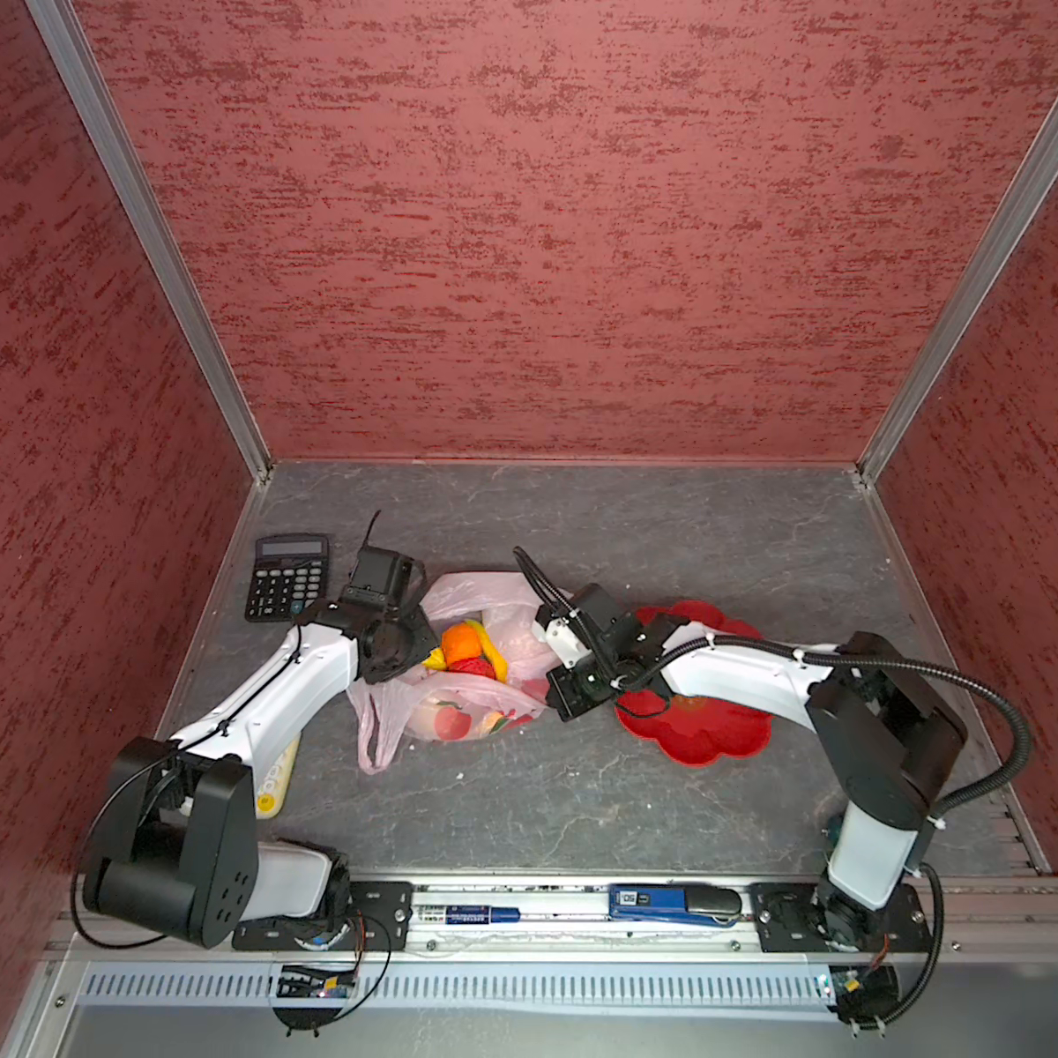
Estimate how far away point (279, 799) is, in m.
0.831
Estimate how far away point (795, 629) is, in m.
1.017
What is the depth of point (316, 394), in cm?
115.5
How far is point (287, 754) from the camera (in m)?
0.862
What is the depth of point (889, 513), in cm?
123.0
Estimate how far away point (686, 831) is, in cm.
82.4
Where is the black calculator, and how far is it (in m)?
(290, 575), 1.042 m
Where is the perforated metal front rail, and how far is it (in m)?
(383, 985), 0.715 m
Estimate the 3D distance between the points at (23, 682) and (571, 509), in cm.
81.3
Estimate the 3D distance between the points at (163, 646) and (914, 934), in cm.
107.2
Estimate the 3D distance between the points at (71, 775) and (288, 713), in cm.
46.4
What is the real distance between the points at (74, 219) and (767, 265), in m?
0.924
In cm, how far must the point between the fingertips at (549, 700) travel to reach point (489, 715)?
8.6
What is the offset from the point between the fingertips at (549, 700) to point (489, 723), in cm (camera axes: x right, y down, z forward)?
-8.3, 2.8, -1.2
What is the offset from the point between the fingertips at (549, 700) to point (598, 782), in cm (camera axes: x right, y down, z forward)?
6.5, 10.1, -3.6
